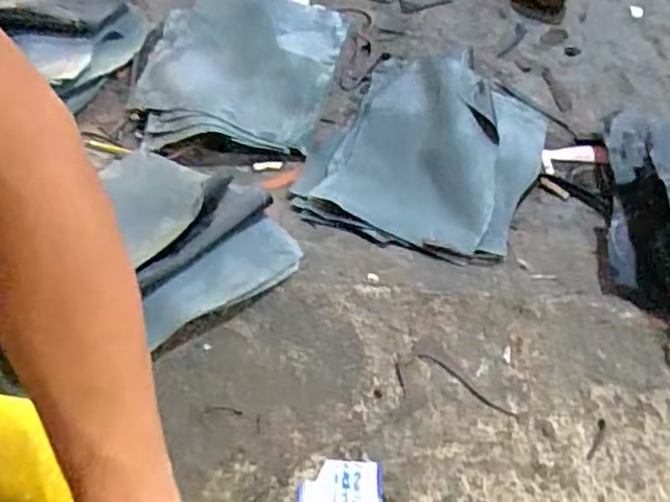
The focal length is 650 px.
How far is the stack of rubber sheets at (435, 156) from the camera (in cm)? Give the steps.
Edge pixels: (306, 158), (508, 242)
Real span: about 25.8 cm
Span in pixels = sqrt((508 - 306)^2 + (242 - 158)^2) = 219 px
Depth = focal length * real span / span in pixels = 650 * 25.8 / 219 = 76.6 cm
